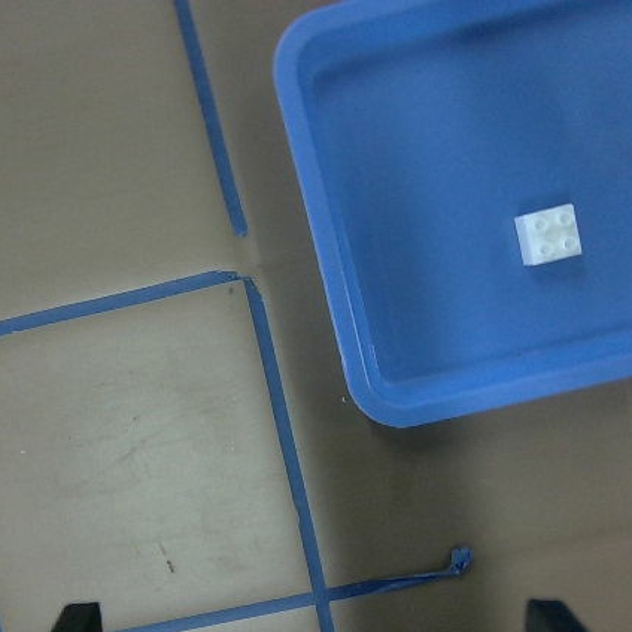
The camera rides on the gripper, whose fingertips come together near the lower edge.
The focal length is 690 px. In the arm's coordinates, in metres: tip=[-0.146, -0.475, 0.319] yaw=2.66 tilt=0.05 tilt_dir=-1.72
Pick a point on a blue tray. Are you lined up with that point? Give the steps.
Blue tray: pixel (443, 119)
Where the gripper would land: (292, 409)
Error right in the image ≈ 0.106 m
Error up in the image ≈ 0.195 m
Image right, in the arm's axes = (cos(yaw), sin(yaw)) = (cos(2.66), sin(2.66)) = (-0.886, 0.463)
Image up, in the arm's axes = (-sin(yaw), cos(yaw)) = (-0.463, -0.886)
Move = error right * image right + error up * image up = 0.106 * (-0.886, 0.463) + 0.195 * (-0.463, -0.886) = (-0.184, -0.124) m
Goal = tip + move = (-0.146, -0.475) + (-0.184, -0.124) = (-0.330, -0.599) m
Distance to move = sqrt((-0.184)^2 + (-0.124)^2) = 0.222 m
Lined up (within 0.02 m)? 0.222 >= 0.02, so no
